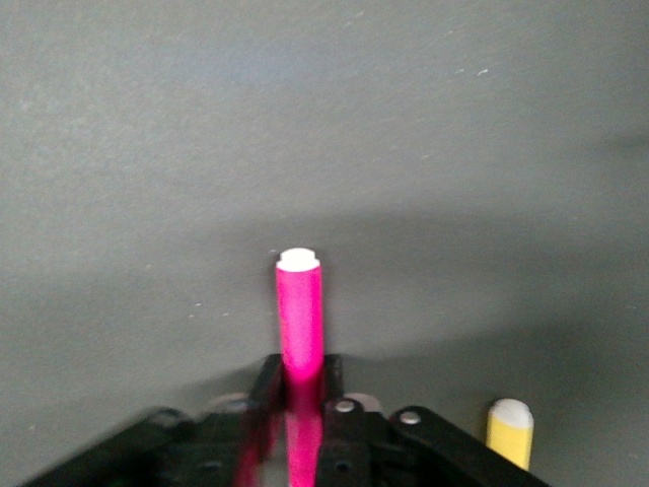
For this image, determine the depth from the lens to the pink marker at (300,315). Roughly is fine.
14 cm
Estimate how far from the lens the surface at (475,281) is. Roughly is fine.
15 cm
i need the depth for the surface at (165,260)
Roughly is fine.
14 cm
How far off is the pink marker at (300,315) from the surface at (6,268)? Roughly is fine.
11 cm
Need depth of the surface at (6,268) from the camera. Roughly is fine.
14 cm
